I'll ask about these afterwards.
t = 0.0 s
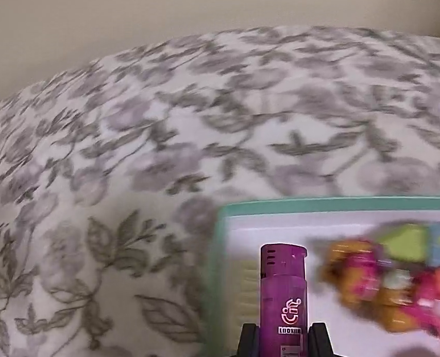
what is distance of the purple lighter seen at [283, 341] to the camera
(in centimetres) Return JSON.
{"value_cm": 10.1}
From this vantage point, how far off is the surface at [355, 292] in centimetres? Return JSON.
{"value_cm": 15.8}
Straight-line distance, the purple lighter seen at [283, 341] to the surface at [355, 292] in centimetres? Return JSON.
{"value_cm": 7.9}
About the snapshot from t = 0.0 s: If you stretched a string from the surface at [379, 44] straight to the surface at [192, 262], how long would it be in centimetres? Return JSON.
{"value_cm": 38.1}
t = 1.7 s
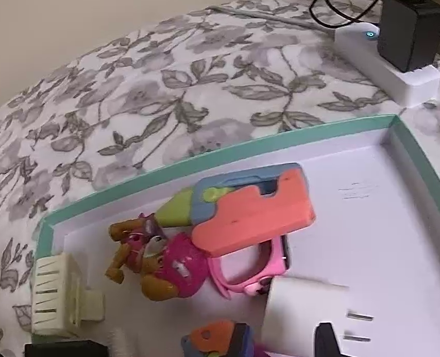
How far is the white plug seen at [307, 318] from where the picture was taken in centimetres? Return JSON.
{"value_cm": 14.0}
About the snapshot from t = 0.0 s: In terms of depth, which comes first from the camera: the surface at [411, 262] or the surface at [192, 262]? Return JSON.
{"value": "surface at [411, 262]"}
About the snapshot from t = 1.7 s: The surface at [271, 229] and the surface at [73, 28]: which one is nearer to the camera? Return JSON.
{"value": "surface at [271, 229]"}
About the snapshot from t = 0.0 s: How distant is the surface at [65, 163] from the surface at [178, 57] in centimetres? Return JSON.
{"value_cm": 21.2}
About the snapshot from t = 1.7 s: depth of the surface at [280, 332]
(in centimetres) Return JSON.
{"value_cm": 13.9}
